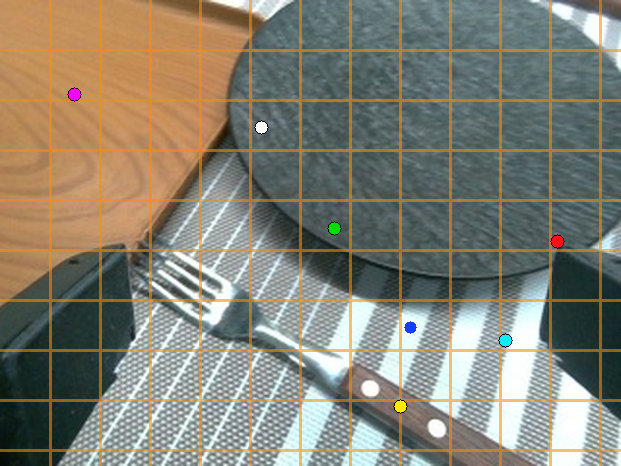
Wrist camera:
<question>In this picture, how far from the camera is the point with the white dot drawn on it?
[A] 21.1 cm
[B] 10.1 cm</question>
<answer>A</answer>
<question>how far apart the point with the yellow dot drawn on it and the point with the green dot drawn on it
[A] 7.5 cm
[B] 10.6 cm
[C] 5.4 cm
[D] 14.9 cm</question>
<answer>A</answer>
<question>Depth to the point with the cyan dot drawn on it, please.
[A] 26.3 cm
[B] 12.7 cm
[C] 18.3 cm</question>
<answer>C</answer>
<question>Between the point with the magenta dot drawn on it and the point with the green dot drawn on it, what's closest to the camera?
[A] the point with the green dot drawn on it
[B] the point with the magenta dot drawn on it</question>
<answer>A</answer>
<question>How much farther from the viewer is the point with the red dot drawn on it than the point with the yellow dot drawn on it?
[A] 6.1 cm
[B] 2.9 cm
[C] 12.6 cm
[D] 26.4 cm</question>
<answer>B</answer>
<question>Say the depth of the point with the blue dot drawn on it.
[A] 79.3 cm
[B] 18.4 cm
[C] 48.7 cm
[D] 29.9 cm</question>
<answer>B</answer>
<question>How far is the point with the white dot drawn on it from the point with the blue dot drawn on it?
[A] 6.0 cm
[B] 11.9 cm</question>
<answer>B</answer>
